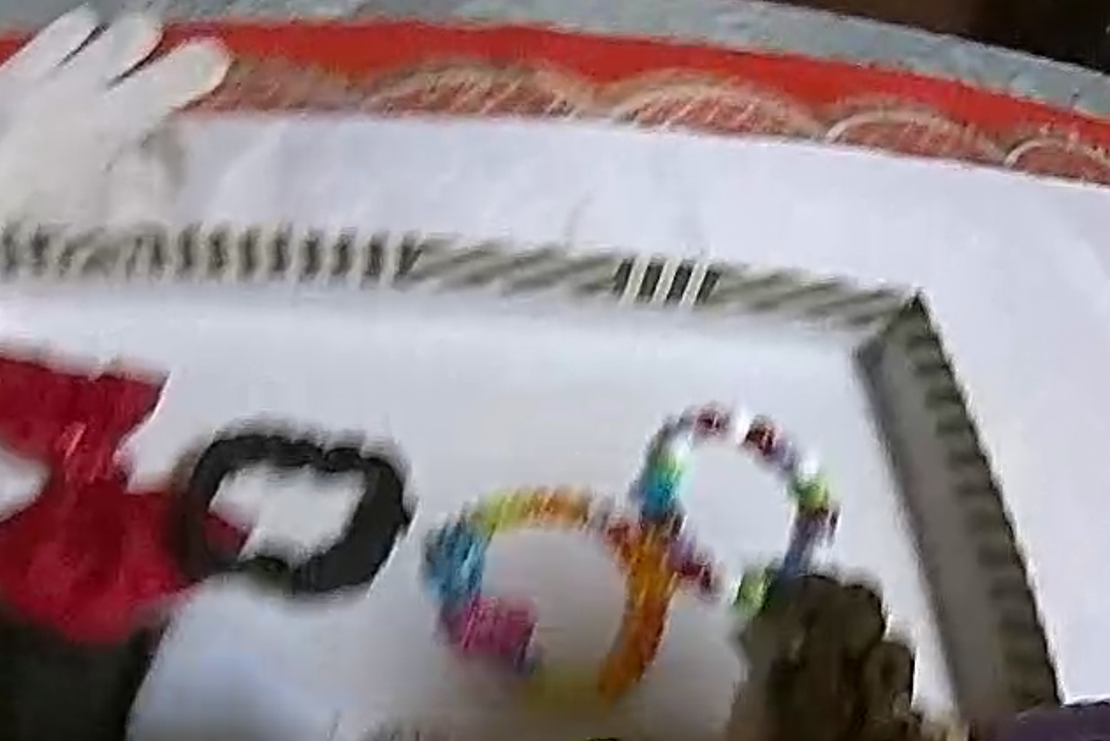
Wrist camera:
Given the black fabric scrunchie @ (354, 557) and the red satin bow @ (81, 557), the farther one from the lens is the black fabric scrunchie.
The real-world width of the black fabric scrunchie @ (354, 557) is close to 6.7 centimetres.
